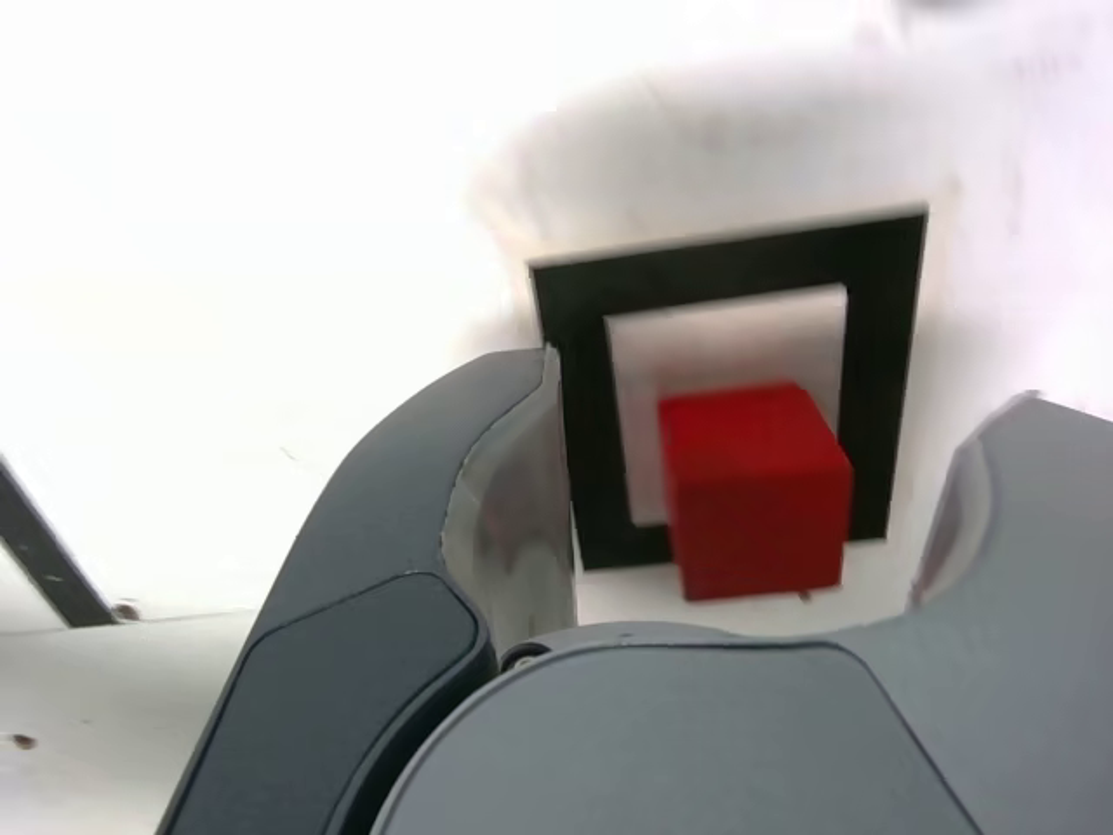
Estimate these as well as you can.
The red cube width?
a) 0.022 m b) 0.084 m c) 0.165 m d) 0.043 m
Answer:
d)
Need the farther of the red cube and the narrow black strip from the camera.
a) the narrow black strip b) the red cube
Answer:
a)
